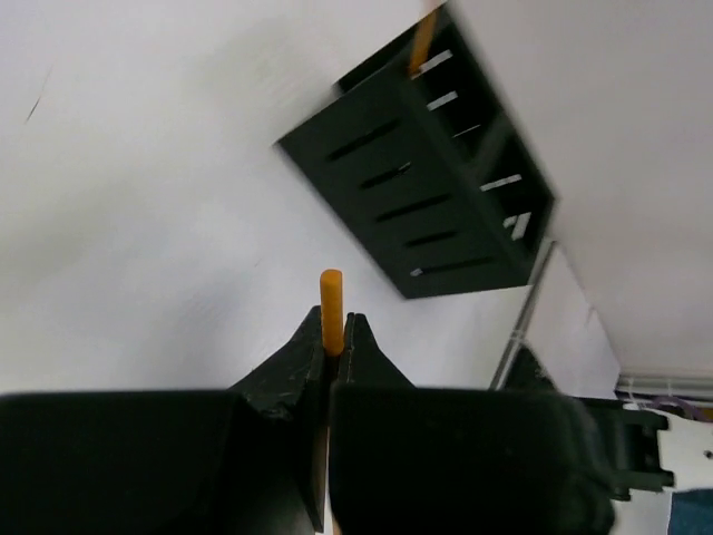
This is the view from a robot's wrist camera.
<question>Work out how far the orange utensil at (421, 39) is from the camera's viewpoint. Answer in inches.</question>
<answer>10.2 in</answer>
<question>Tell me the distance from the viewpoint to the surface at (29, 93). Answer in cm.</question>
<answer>24.3 cm</answer>
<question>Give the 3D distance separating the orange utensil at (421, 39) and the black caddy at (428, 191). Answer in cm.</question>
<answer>9.5 cm</answer>
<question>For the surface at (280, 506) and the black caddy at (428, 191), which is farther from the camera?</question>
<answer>The black caddy at (428, 191)</answer>
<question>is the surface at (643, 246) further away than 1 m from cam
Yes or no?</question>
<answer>No</answer>
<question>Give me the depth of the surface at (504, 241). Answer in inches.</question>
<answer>12.2 in</answer>
